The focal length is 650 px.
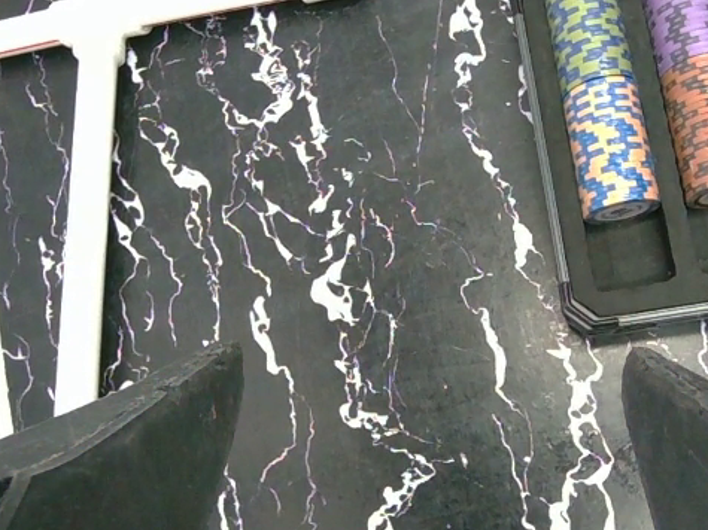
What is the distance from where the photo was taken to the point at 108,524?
9.5 cm

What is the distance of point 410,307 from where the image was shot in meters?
0.401

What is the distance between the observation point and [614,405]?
0.347m

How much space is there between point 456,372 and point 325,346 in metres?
0.087

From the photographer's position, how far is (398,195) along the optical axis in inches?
16.44

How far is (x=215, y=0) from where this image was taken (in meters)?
0.473

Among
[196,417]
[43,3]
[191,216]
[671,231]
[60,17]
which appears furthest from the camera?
[43,3]

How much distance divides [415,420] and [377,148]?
0.178 m

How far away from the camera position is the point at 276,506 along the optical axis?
0.408m

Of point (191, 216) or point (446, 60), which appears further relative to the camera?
point (191, 216)

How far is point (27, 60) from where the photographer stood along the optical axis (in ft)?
1.805

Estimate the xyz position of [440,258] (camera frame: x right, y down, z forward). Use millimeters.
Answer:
(55, -4, 400)

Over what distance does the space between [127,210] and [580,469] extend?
357 mm

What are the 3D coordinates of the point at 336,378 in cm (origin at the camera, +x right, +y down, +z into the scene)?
(-1.0, 7.2, 41.0)

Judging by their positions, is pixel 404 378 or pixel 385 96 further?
pixel 385 96

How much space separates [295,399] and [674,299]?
236 mm

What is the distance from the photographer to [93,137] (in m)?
0.485

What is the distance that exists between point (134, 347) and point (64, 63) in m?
0.236

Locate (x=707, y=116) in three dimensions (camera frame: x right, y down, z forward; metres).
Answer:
(0.171, -0.072, 0.293)

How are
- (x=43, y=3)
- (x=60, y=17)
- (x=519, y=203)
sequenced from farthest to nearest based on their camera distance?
(x=43, y=3)
(x=60, y=17)
(x=519, y=203)

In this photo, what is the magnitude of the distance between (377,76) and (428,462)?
0.253 m

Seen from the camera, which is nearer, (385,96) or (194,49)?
(385,96)

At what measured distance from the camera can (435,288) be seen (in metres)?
0.397
